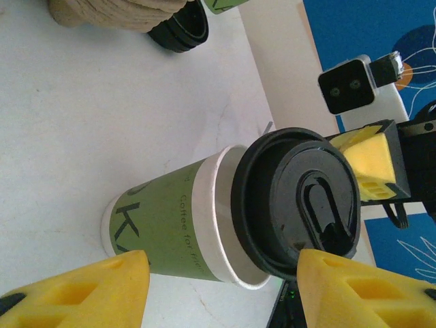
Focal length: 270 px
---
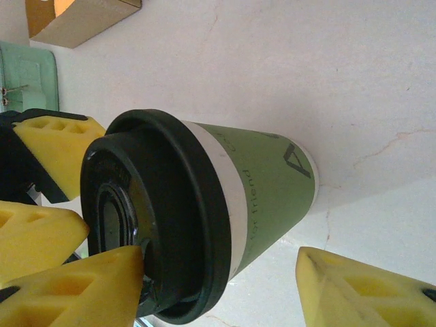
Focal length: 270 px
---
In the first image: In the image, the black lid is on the right.
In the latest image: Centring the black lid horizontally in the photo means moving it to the right.
